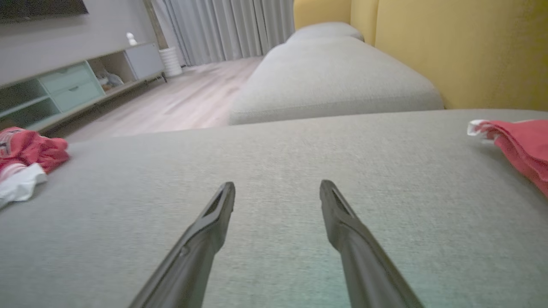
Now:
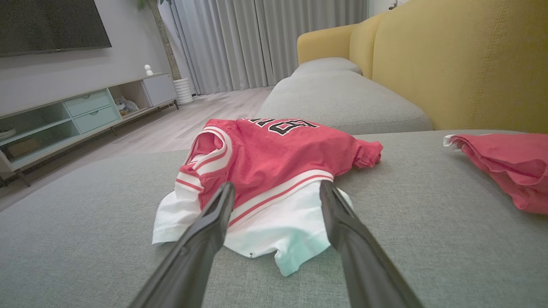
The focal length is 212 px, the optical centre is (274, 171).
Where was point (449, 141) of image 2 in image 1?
[476, 128]
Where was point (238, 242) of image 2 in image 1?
hidden
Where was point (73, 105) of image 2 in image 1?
[50, 81]
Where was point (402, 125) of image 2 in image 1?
[408, 102]
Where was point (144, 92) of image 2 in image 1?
[128, 64]
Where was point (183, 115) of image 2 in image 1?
[171, 89]
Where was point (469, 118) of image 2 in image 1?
[489, 94]
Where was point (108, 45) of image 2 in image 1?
[84, 11]
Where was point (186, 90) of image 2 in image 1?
[174, 61]
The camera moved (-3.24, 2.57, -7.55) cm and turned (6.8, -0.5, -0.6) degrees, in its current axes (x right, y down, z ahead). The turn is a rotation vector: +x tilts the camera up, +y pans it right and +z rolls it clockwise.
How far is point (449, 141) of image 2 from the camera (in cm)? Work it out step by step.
Same point in image 1: (476, 128)
Lens distortion: too large to triangulate
Depth ≈ 29.2 cm
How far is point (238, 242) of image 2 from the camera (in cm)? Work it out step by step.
Same point in image 1: hidden, so can't triangulate
Depth ≈ 20.5 cm
